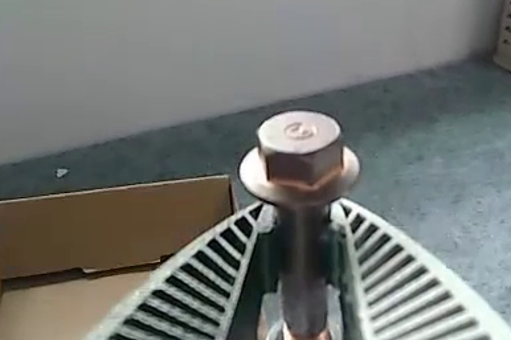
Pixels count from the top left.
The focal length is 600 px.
Width of the bolt @ (x=299, y=143) please. Answer in millimeters. Leave out the unit.
16
I need to know which of the bolt @ (x=299, y=143) and the cardboard box @ (x=52, y=259) is farther from the camera.
cardboard box
